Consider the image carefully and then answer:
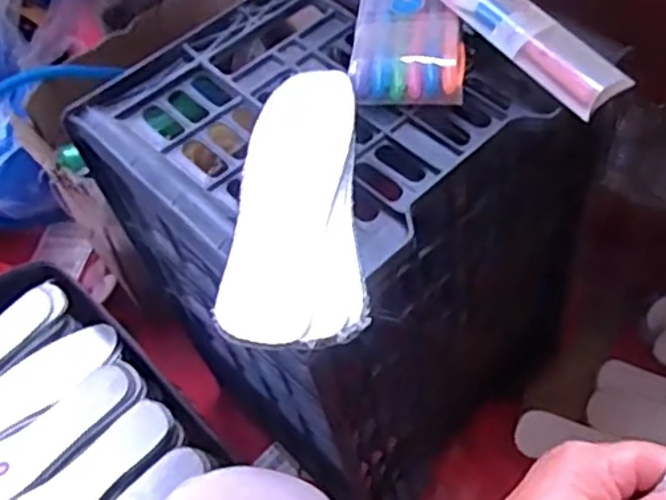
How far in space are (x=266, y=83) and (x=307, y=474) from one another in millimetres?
474

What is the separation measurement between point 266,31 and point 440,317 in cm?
27.4

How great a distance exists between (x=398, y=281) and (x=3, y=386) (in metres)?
0.516

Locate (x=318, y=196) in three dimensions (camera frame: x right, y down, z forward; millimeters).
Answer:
(-8, -34, 465)

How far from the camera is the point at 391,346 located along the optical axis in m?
0.580

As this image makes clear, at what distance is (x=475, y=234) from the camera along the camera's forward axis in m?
0.565

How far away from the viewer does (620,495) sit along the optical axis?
1.033ft

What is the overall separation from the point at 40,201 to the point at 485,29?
2.441ft

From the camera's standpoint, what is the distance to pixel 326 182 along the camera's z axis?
470 millimetres

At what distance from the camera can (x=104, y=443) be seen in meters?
0.759

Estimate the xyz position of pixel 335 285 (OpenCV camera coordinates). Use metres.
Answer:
(0.003, 0.020, 0.429)

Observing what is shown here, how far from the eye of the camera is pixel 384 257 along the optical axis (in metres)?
0.458

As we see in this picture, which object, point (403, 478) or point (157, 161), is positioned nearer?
point (157, 161)

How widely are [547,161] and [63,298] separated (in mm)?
571

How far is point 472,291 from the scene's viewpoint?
62.8 centimetres

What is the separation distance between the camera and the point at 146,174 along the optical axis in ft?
1.715

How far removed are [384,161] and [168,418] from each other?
386 millimetres

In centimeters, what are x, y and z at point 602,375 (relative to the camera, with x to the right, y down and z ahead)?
(32.3, 15.0, 86.3)

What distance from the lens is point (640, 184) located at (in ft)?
2.661
